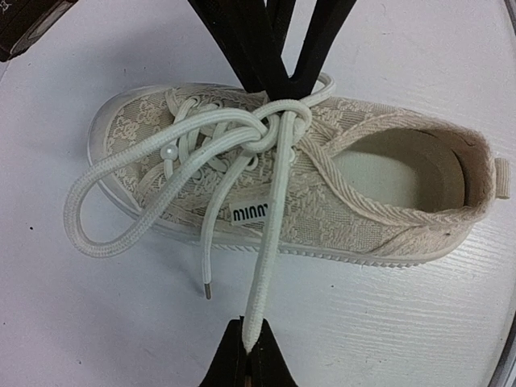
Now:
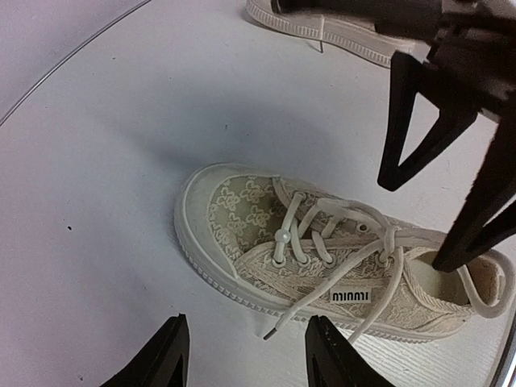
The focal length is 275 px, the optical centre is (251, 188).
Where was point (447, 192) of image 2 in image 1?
[392, 37]
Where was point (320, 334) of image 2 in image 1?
on the gripper
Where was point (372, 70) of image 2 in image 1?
out of view
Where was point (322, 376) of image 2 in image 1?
on the gripper
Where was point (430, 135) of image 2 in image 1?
moved
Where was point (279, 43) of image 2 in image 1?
out of view
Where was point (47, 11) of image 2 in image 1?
out of view
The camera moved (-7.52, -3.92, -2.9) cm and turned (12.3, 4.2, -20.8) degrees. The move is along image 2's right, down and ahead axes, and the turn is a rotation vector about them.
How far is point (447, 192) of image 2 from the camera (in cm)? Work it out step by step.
In image 1: (392, 37)
Lens distortion: too large to triangulate
Estimated depth ≈ 23.7 cm
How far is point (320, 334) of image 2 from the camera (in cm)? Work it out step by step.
In image 1: it moves with the camera, so can't triangulate
Estimated depth ≈ 7.9 cm
